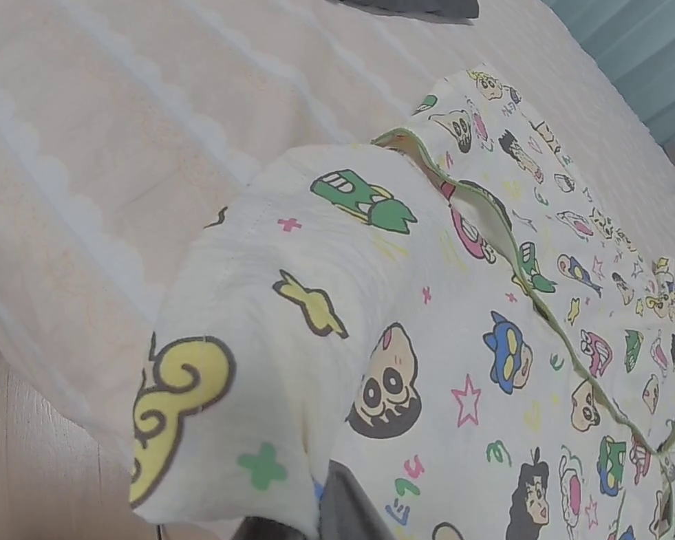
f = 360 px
> What's the distance to the surface at <78, 521> from the camera position? I need it in inches.
14.1 inches
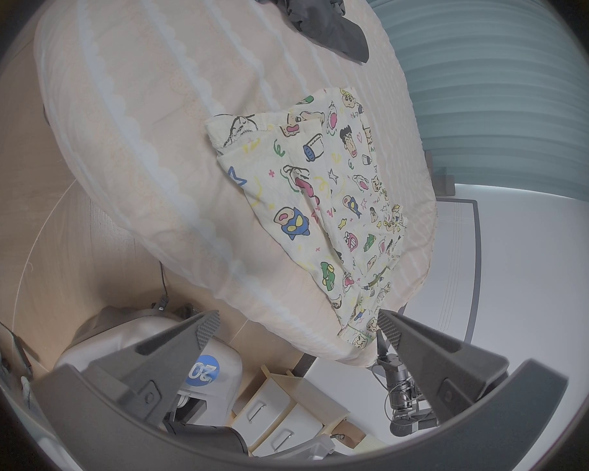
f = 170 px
> What's the distance to the surface at <169, 321> from the camera position? I need it in inches.
11.6 inches
